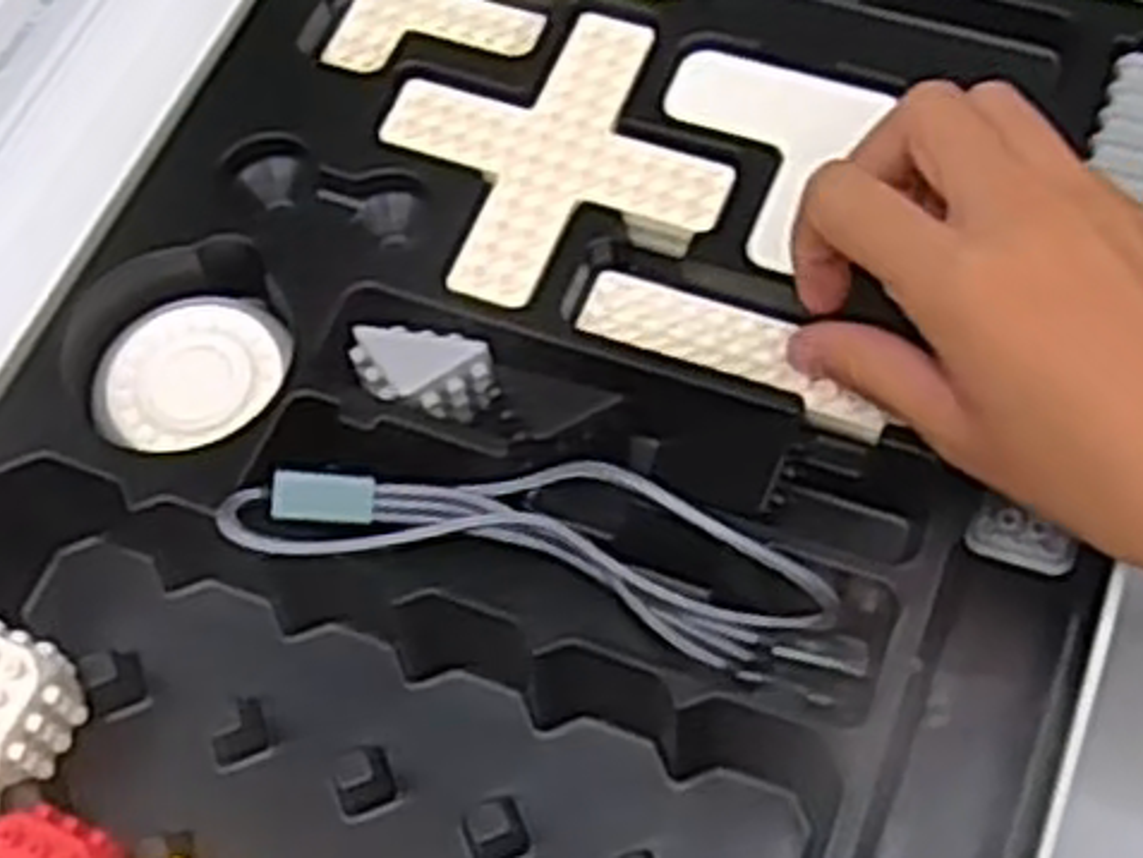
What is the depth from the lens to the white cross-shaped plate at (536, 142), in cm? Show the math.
Opposite edges: (446, 285), (733, 170)
True size across the line of sight ~ 8.9 cm
Apparent size = sqrt((733 - 446)**2 + (285 - 170)**2) = 309 px
Focal length ~ 1540 px
Distance from the camera = focal length * true size / apparent size = 1540 * 8.9 / 309 = 44.4 cm
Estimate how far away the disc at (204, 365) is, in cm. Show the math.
Opposite edges: (94, 375), (286, 375)
True size across the line of sight ~ 5.4 cm
Apparent size = 286 - 94 = 192 px
Distance from the camera = focal length * true size / apparent size = 1540 * 5.4 / 192 = 43.3 cm
